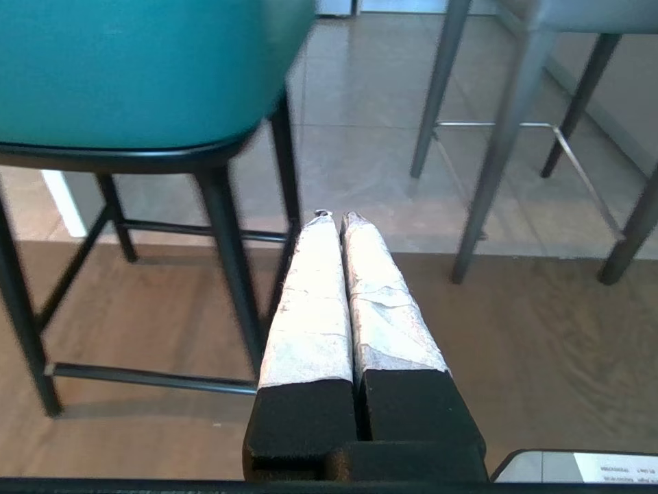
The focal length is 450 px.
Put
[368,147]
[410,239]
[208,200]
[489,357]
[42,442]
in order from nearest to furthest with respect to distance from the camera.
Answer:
1. [208,200]
2. [42,442]
3. [489,357]
4. [410,239]
5. [368,147]

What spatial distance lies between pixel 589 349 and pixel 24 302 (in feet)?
3.278

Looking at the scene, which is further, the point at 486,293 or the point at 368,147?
the point at 368,147

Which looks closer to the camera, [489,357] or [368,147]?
[489,357]

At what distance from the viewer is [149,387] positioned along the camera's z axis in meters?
0.786

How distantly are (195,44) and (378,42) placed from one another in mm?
1980

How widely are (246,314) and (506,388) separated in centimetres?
54.5

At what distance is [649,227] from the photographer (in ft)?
3.022

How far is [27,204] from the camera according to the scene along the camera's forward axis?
1124mm

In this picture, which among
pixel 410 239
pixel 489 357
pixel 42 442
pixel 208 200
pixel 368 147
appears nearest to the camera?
pixel 208 200

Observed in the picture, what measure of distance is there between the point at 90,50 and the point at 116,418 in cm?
66.3

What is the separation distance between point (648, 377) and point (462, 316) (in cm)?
34.9

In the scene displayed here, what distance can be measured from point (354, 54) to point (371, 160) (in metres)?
0.827

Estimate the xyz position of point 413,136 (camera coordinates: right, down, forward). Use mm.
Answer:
(275, -361, 1480)

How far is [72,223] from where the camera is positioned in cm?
101.5

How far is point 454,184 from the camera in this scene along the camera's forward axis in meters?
1.297

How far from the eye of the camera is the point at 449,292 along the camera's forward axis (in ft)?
3.271

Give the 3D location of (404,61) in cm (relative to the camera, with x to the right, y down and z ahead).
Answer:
(31.8, -79.3, 193.3)

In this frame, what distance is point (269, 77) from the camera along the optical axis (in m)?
0.379

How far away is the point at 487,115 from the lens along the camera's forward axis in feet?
5.308

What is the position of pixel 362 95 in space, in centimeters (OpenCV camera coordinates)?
(12.4, -56.3, 167.8)

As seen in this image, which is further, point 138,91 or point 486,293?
point 486,293

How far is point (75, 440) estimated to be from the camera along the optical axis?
0.707m
